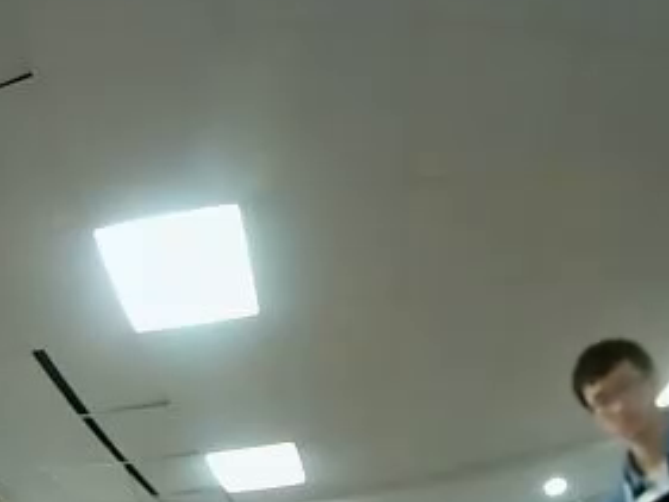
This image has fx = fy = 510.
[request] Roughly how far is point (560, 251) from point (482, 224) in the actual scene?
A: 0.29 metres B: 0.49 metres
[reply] B
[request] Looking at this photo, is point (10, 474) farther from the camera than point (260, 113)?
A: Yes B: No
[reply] A
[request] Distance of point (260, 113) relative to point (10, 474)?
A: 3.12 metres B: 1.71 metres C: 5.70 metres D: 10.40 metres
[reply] A
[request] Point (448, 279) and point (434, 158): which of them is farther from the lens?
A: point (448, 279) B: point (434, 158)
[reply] A
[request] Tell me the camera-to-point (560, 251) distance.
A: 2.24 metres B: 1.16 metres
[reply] A
